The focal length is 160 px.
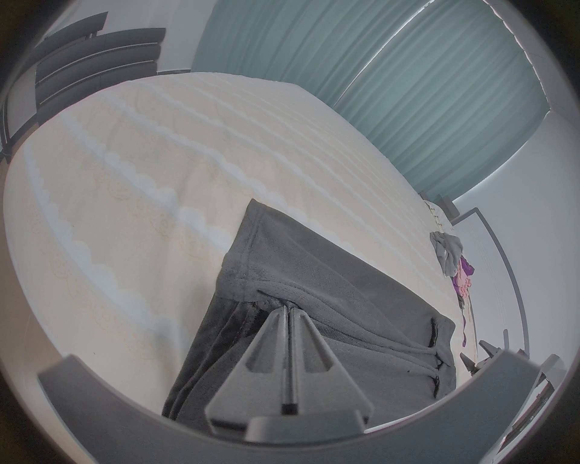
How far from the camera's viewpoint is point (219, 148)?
0.167 metres

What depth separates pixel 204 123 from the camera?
176mm

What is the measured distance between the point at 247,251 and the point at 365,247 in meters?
0.184

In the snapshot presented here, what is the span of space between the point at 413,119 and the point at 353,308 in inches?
67.93

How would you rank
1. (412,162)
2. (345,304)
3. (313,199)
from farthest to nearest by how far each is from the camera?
(412,162) > (313,199) > (345,304)

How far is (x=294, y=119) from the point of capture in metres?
0.352

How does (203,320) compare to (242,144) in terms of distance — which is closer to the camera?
(203,320)

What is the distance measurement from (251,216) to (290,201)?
58 mm

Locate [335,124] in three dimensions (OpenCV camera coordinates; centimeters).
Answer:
(21.8, -50.8, 62.8)

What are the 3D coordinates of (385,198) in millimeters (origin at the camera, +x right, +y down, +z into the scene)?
(277, -100, 405)

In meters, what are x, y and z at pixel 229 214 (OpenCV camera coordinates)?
(-0.054, -0.017, 0.136)

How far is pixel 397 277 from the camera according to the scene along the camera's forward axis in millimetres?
245

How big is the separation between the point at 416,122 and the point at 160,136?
5.852ft

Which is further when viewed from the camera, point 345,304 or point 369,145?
point 369,145

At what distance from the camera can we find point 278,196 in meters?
0.179

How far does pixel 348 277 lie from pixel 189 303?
15.4cm

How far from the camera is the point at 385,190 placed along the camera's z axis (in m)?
0.454

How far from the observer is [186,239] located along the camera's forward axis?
0.106m

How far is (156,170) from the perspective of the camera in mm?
114

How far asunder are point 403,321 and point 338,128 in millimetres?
732

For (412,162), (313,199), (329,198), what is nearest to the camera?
(313,199)

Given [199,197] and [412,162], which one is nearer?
[199,197]

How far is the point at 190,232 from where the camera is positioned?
110mm
